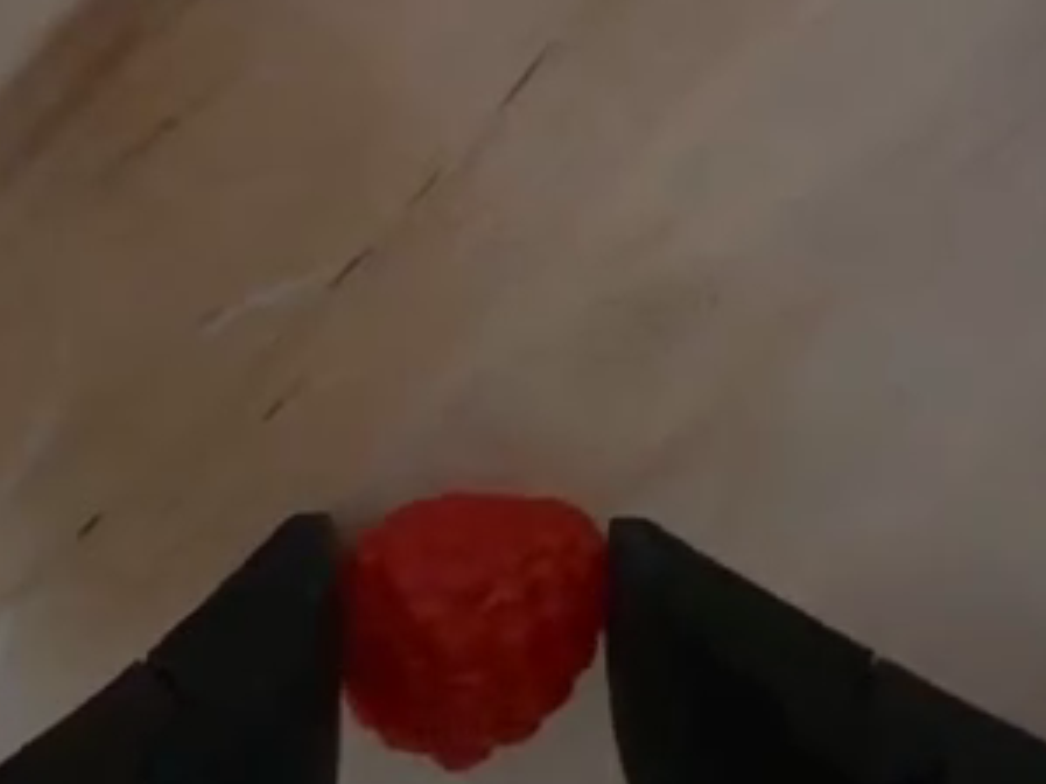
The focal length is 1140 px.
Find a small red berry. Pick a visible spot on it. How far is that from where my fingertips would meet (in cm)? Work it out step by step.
Where the fingertips would meet: at (469, 584), depth ≈ 11.0 cm
Small red berry: at (477, 568), depth ≈ 9.8 cm
Forward = object depth − fingertip depth = 9.8 − 11.0 = -1.2 cm
Right of the fingertips ≈ 0.0 cm
Down from the fingertips ≈ -0.3 cm
Straight-line distance = √(forward² + right² + down²) = √((-1.2)² + 0.0² + (-0.3)²) = 1.2 cm
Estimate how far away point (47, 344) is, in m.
0.103
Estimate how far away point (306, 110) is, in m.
0.102
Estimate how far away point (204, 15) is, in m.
0.099
